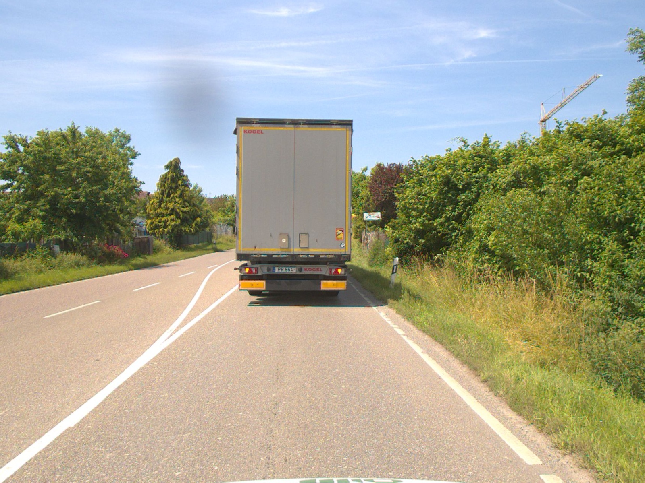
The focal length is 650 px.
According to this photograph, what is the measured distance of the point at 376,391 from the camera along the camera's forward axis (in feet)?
21.4

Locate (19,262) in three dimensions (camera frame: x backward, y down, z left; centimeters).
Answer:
(-2493, 78, 1166)

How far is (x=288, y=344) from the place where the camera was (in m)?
9.25

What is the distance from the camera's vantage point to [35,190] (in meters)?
32.1

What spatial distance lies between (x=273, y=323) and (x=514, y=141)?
15748mm

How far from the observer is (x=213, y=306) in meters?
14.3

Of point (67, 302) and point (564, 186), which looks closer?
point (564, 186)

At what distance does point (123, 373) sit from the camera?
23.8ft

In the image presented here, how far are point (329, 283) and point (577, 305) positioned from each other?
17.8 feet

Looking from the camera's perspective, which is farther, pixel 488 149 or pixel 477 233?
pixel 488 149

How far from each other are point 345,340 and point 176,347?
7.99ft

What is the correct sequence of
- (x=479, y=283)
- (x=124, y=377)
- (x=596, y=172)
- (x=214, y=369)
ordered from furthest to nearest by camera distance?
(x=479, y=283) → (x=596, y=172) → (x=214, y=369) → (x=124, y=377)

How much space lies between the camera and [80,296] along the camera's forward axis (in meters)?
17.0

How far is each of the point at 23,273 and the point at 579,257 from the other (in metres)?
19.1

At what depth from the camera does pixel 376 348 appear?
8969 mm

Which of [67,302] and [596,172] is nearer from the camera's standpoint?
[596,172]

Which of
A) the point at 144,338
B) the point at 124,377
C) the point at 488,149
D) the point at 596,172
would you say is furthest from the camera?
the point at 488,149

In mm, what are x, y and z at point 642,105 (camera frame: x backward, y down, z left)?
(-14581, -2900, -7151)

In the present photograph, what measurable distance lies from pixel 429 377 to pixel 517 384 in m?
1.19

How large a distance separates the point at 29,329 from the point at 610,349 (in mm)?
8800

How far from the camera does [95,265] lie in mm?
30461

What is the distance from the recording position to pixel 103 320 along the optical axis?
11.9 m

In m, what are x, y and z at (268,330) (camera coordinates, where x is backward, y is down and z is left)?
(-10.57, 1.38, 0.88)
